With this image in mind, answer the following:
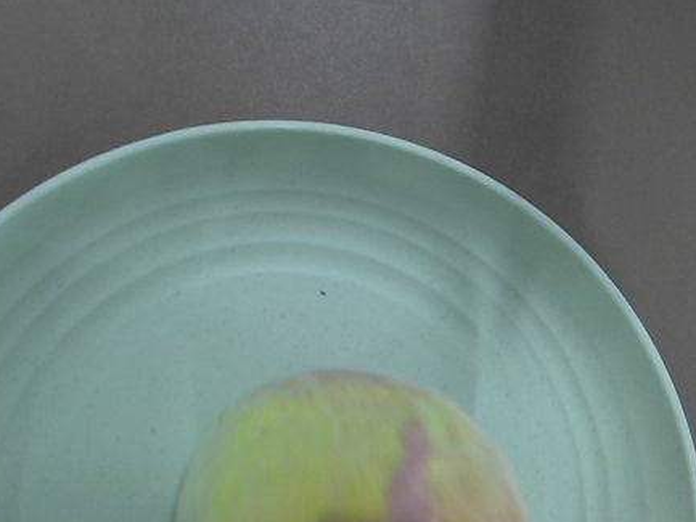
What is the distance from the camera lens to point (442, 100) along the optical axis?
228mm

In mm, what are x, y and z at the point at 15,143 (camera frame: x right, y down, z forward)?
(-96, -34, 209)

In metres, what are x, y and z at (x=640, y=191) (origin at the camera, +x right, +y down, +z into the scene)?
(0.092, -0.022, 0.238)

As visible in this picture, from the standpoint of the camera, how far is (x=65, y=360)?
0.20m

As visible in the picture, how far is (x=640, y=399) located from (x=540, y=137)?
0.08 metres

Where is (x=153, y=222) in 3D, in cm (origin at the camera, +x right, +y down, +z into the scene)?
(-5.4, -1.1, 20.3)

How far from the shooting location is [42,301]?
199 millimetres

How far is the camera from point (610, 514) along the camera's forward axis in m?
0.22

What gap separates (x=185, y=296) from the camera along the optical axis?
21.1cm

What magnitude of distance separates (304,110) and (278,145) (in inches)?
1.10

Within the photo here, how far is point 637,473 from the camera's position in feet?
0.71

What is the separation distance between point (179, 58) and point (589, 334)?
5.68 inches

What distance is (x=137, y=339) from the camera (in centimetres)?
20.9

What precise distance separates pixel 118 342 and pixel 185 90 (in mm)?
76

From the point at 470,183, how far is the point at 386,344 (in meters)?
0.05

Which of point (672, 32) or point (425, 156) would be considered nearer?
point (425, 156)

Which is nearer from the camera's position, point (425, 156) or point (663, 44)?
point (425, 156)

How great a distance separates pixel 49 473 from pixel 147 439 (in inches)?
1.10

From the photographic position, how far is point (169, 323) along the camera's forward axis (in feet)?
0.69

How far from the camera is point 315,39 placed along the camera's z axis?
222 mm

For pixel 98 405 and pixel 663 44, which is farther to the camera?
pixel 663 44
